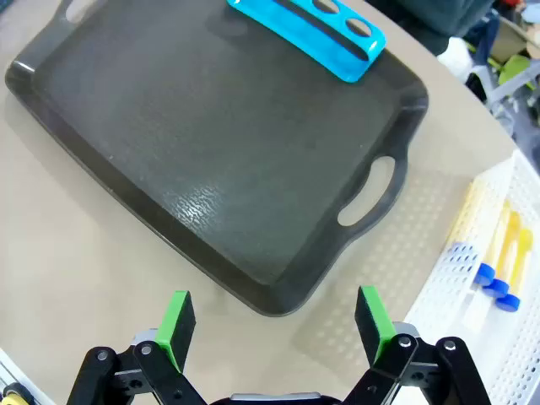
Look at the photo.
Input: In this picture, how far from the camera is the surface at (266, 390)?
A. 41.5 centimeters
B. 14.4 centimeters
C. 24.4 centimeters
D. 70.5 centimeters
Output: C
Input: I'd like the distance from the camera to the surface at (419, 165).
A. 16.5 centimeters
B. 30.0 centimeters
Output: B
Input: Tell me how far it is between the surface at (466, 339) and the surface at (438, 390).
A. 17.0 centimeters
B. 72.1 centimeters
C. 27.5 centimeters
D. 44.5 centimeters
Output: C
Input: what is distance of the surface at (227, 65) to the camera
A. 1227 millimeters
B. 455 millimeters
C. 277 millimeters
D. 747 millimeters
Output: C
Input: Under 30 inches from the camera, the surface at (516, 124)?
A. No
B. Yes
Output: A
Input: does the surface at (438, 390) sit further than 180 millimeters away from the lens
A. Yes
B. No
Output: B
